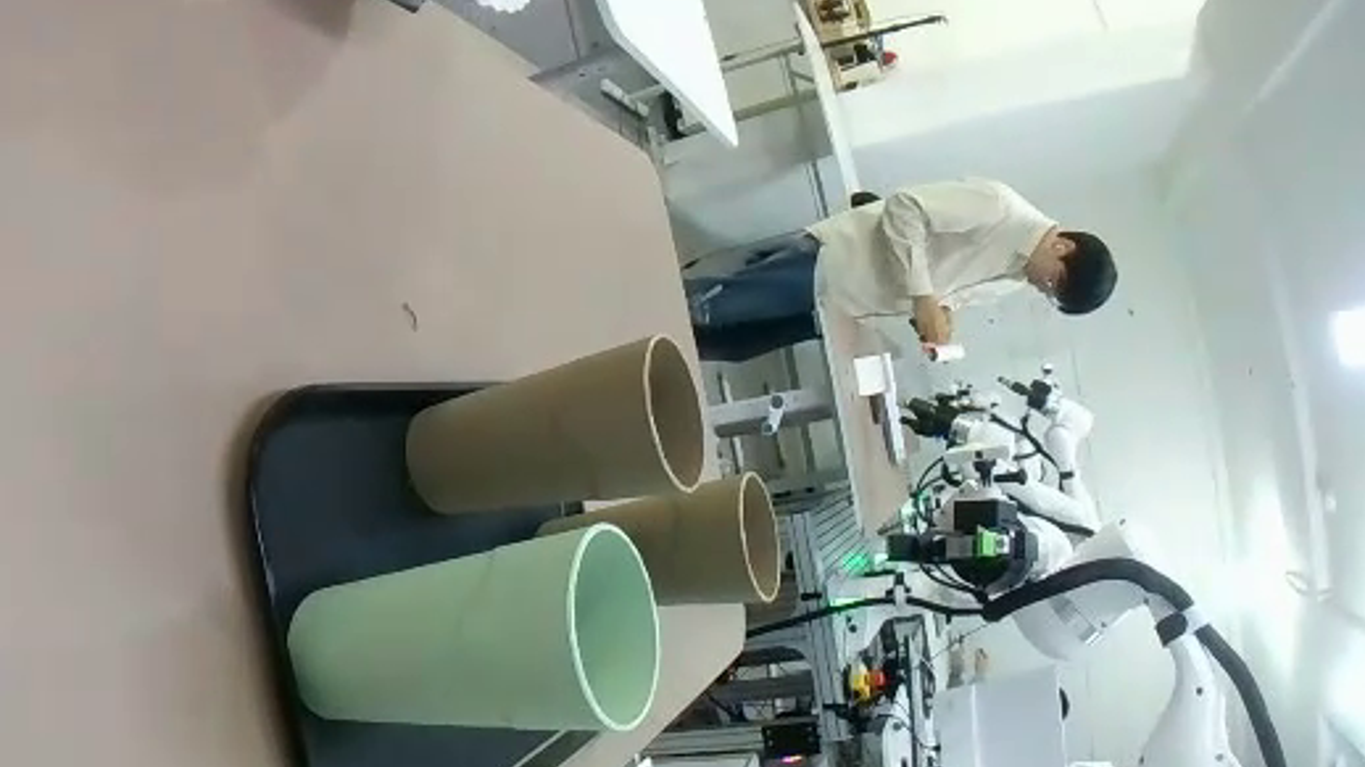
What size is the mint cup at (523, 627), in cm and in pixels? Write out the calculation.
Physical span ~ 17.0 cm
Endpoints: (291, 627), (657, 627)
Apparent span = 657 - 291 = 366 px
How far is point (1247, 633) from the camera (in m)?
4.148
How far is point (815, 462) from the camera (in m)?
4.399
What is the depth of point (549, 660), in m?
0.359
